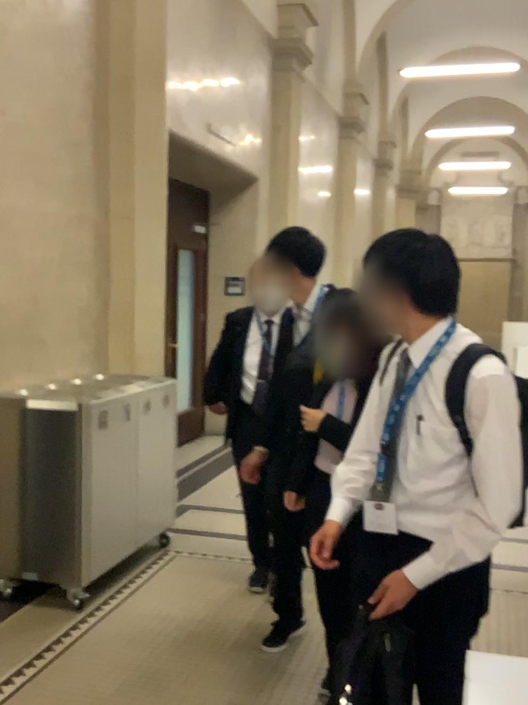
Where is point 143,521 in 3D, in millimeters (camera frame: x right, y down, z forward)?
(-695, 972, 4887)

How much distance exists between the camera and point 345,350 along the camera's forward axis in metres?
2.76

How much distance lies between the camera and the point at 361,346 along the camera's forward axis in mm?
2611

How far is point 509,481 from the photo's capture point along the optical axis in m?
2.00

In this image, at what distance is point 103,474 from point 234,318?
1.03 meters

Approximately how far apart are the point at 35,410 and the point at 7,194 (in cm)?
116

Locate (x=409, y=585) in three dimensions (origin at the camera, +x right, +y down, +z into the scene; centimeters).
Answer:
(34, 54, 201)

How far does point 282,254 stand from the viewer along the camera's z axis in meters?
3.40

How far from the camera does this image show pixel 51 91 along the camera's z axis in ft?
15.7

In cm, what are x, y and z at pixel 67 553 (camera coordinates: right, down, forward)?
(-93, 96, 403)

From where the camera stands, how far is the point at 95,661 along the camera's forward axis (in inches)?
137

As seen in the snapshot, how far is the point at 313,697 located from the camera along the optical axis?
319 centimetres

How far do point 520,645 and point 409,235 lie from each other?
2.47 metres

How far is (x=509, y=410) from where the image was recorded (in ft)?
6.59

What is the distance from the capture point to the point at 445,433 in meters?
2.08
